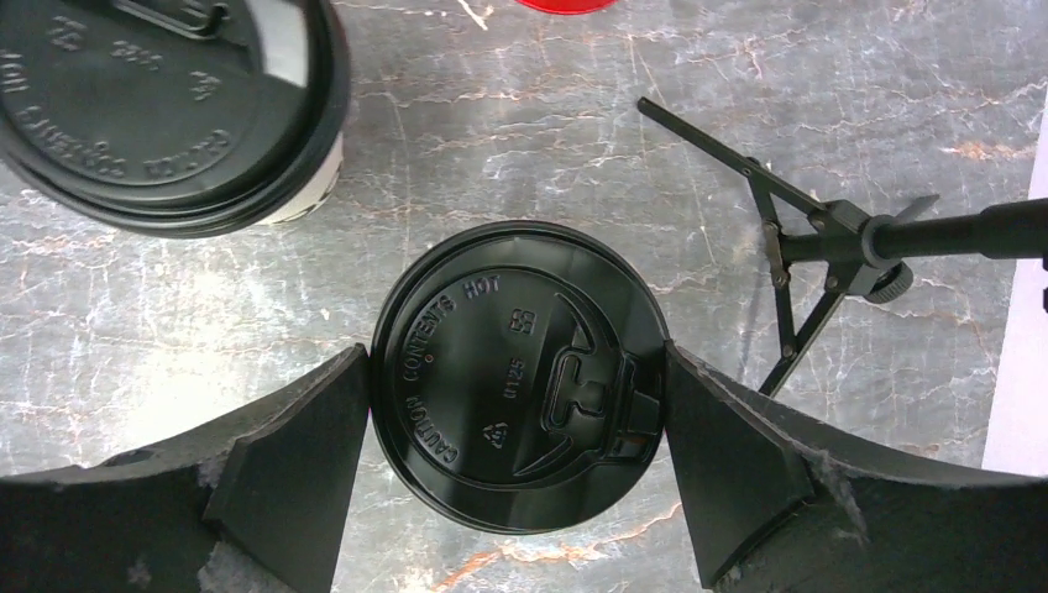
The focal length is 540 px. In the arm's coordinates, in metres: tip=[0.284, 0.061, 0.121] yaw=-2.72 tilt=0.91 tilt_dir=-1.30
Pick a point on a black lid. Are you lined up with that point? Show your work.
Black lid: pixel (522, 334)
Going straight down, the gripper lands at: (515, 358)
Offset right in the picture ≈ 0.000 m
Offset up in the picture ≈ 0.007 m
Picture right, in the arm's axes = (cos(yaw), sin(yaw)) = (cos(-2.72), sin(-2.72)) = (-0.912, -0.409)
Picture up, in the arm's axes = (-sin(yaw), cos(yaw)) = (0.409, -0.912)
Move = offset right * picture right + offset up * picture up = 0.000 * (-0.912, -0.409) + 0.007 * (0.409, -0.912) = (0.003, -0.006) m
Target = tip + move = (0.284, 0.061) + (0.003, -0.006) = (0.287, 0.055) m
Length of the move = sqrt(0.003^2 + (-0.006)^2) = 0.007 m
Lined up (within 0.02 m)? 0.007 < 0.02, so yes
